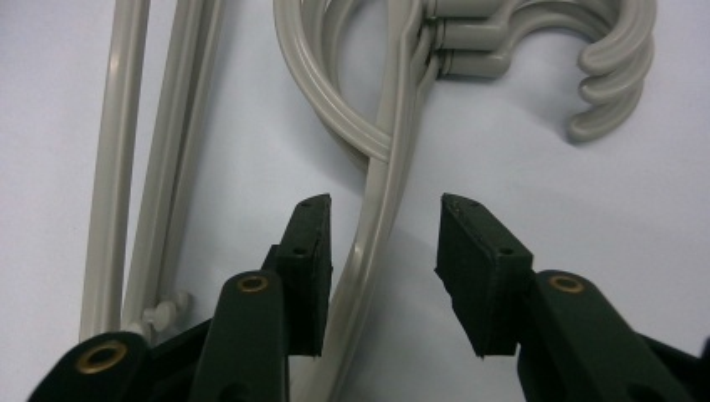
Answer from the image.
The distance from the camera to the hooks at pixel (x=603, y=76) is 13.7 centimeters.
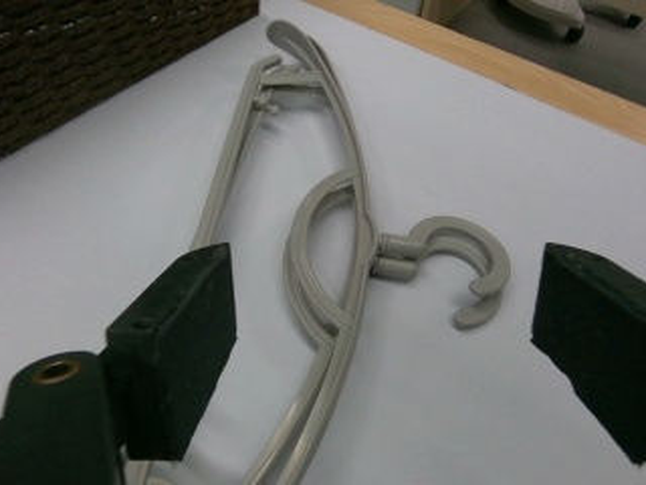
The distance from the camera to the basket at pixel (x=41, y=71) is 30.5 centimeters.
